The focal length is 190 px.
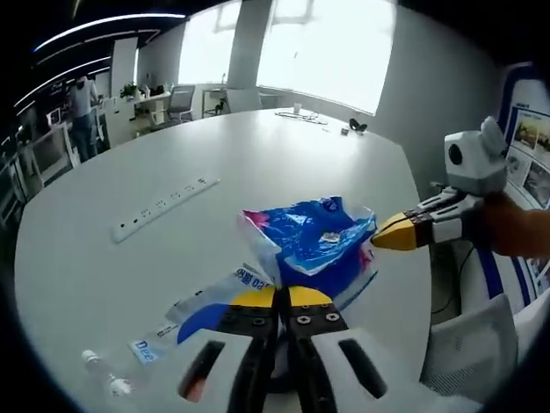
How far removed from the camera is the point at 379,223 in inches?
16.27

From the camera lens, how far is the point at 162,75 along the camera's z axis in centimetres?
324.2

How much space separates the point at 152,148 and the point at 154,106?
3445mm

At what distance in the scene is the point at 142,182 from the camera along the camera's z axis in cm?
40.4

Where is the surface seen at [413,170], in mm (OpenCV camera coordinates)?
(1635, -431, 1720)

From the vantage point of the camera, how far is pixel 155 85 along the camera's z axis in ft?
11.604

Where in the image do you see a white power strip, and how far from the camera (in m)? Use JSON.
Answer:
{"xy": [162, 207], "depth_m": 0.348}

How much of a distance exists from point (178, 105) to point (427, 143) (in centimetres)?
312.1

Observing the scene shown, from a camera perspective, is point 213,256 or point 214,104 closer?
point 213,256

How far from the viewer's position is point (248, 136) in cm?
75.7

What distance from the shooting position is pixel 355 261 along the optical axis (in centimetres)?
14.6

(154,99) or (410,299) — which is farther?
(154,99)

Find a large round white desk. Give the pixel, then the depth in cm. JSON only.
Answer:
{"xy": [259, 163], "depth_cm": 56.4}

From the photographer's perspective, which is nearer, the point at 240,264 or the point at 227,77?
the point at 240,264

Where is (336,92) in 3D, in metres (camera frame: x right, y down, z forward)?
(0.749, -1.400, 1.877)

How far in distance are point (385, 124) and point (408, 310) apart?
2114 mm

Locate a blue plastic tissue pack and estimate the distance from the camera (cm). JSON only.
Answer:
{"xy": [316, 244], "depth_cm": 14.0}

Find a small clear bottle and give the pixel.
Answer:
[105, 372]

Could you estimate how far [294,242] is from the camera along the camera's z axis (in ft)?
0.445

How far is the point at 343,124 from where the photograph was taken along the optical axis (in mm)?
1454

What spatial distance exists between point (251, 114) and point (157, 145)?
0.739 metres
